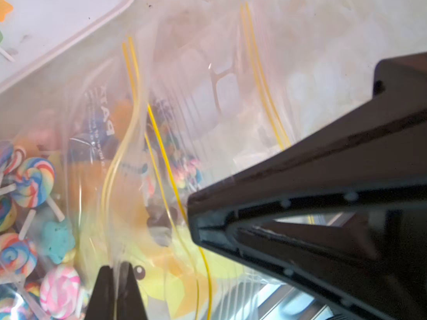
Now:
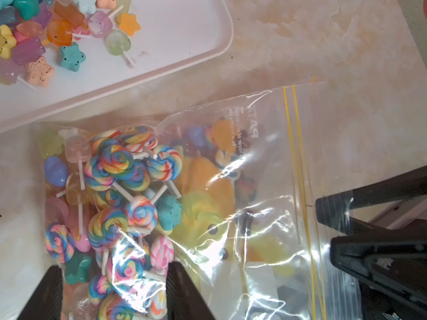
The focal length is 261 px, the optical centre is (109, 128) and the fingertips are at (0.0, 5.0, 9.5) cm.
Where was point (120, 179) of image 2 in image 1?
out of view
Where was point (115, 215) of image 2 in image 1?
out of view
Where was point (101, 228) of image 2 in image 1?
out of view
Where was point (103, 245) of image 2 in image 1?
out of view
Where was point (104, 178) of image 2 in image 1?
out of view
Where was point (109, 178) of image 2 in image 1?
out of view
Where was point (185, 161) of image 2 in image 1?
[66, 171]
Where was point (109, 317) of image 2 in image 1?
out of view
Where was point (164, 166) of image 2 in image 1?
[29, 188]
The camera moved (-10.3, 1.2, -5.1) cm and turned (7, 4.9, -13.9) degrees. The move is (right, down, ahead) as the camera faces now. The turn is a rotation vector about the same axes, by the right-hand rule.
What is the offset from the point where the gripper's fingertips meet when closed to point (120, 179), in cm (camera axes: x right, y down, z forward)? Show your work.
Match in image 1: out of view, so can't triangulate
Depth by eye ≈ 18.3 cm
Right of the camera ≈ 0.7 cm
Down from the camera ≈ 3.3 cm
Offset = (right, down, depth) − fingertips = (0.7, 3.3, 18.3) − (0.0, 5.0, 9.5) = (0.7, -1.7, 8.8) cm
Would the fingertips close on that exact spot? no
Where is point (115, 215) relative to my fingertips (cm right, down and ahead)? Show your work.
Match in image 1: out of view, so can't triangulate
Depth by eye ≈ 17.5 cm
Right of the camera ≈ 0.4 cm
Down from the camera ≈ 5.4 cm
Offset = (right, down, depth) − fingertips = (0.4, 5.4, 17.5) − (0.0, 5.0, 9.5) = (0.4, 0.4, 8.0) cm
Would the fingertips close on that exact spot? no
